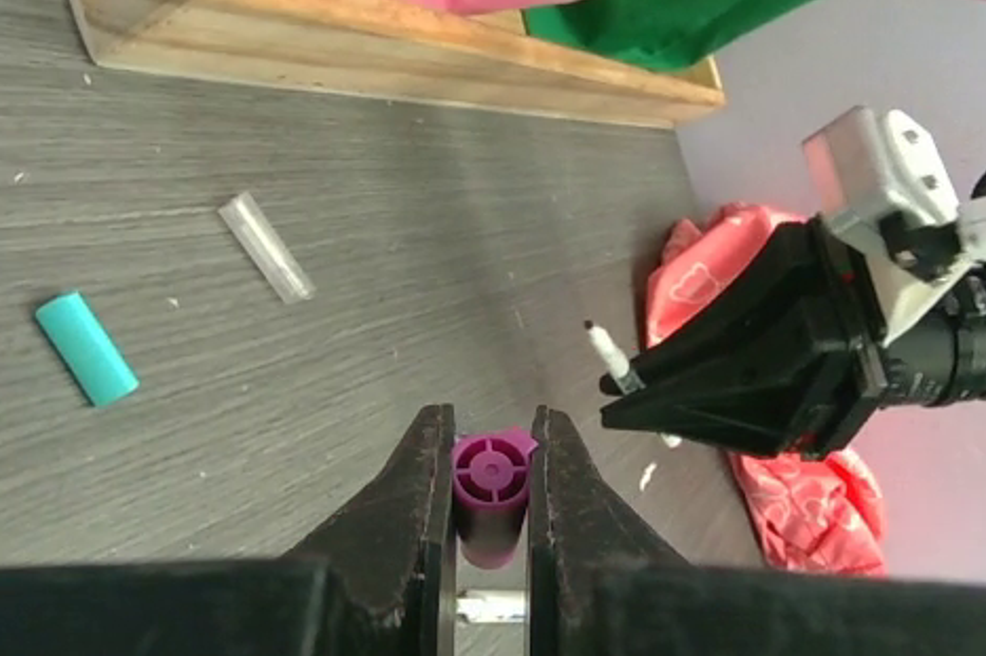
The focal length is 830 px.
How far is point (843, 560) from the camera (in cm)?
64.0
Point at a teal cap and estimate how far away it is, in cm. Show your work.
Position in the image: (66, 319)
Edge pixels: (53, 300), (119, 398)
Apparent span = √((119 - 53)² + (398 - 300)²) = 118 px
True span ≈ 3.0 cm
Distance = focal length · true span / apparent span = 830 · 3.0 / 118 = 21.1 cm
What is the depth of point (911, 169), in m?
0.260
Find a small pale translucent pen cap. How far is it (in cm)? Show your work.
Position in the image: (245, 218)
Edge pixels: (232, 201), (301, 297)
Apparent span = √((301 - 232)² + (297 - 201)²) = 118 px
True span ≈ 4.0 cm
Distance = focal length · true span / apparent span = 830 · 4.0 / 118 = 28.1 cm
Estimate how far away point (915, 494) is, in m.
0.748
